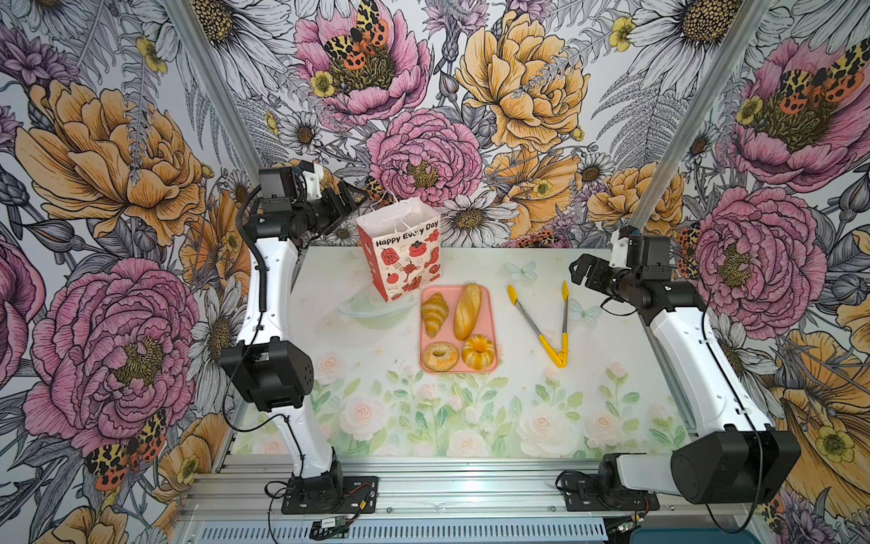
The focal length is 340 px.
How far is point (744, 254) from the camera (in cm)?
77.4
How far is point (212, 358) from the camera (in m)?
0.832
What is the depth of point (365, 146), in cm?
97.7
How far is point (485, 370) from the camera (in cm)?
94.5
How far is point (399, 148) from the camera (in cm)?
97.8
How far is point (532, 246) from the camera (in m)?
1.282
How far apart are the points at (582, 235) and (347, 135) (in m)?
0.855
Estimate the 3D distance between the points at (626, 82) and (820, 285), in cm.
59.6
